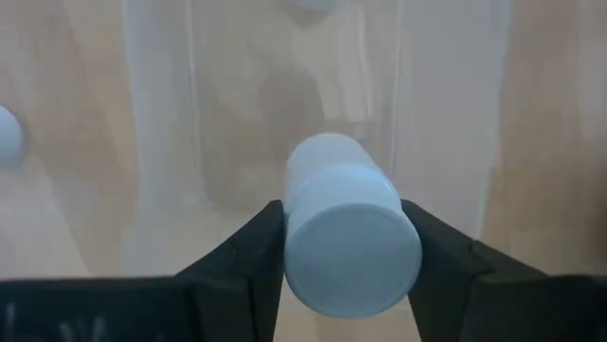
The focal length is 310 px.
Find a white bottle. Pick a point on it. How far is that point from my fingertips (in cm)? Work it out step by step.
Where the fingertips would meet: at (333, 222), depth ≈ 10.9 cm
White bottle: at (353, 246), depth ≈ 7.8 cm
Forward = object depth - fingertip depth = 7.8 - 10.9 = -3.1 cm
Right of the fingertips ≈ 0.2 cm
Down from the fingertips ≈ 0.1 cm
Straight-line distance = sqrt(forward^2 + right^2 + down^2) = sqrt((-3.1)^2 + 0.2^2 + 0.1^2) = 3.1 cm
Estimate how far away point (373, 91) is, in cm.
18.3
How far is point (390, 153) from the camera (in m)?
0.191
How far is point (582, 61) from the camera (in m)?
0.180
